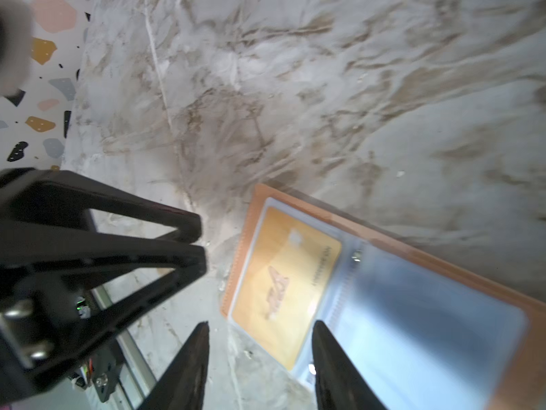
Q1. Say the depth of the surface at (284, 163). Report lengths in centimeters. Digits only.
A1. 16.6

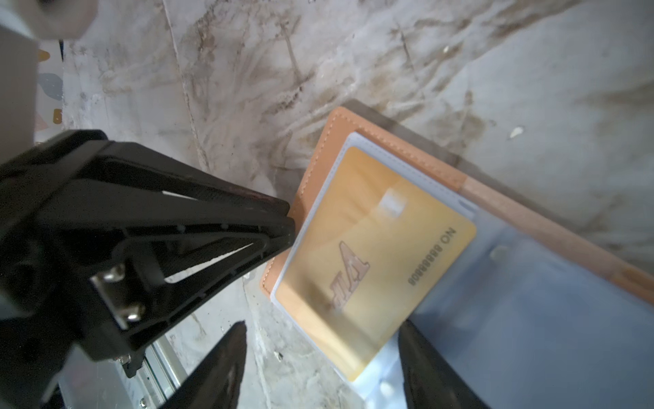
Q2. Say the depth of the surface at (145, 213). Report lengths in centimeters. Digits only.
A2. 7.5

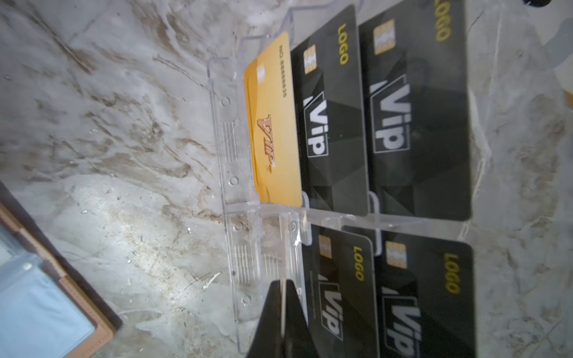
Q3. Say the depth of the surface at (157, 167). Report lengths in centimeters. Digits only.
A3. 16.3

